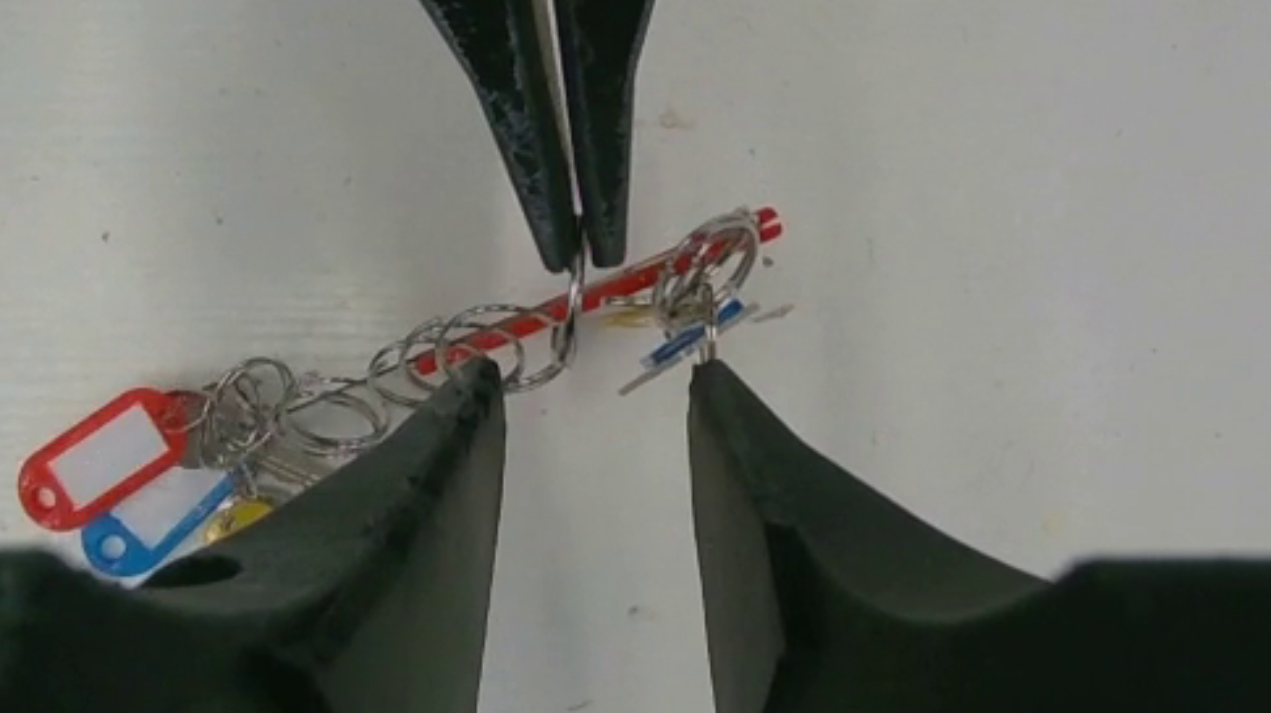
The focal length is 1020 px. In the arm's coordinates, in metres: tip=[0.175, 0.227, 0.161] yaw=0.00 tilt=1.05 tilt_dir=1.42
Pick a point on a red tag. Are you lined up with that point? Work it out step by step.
Red tag: at (134, 439)
Where the gripper would land if lowered straight down: (470, 395)
Error right in the picture ≈ -0.088 m
Error up in the picture ≈ -0.012 m
Picture right, in the arm's axes = (cos(yaw), sin(yaw)) = (cos(0.00), sin(0.00)) = (1.000, 0.000)
Picture up, in the arm's axes = (-sin(yaw), cos(yaw)) = (0.000, 1.000)
Move = error right × picture right + error up × picture up = -0.088 × (1.000, 0.000) + (-0.012) × (0.000, 1.000) = (-0.088, -0.012) m
Target = tip + move = (0.175, 0.227) + (-0.088, -0.012) = (0.087, 0.215) m
Length of the move = √((-0.088)² + (-0.012)²) = 0.089 m
Lined up (within 0.02 m)? 0.089 ≥ 0.02, so no
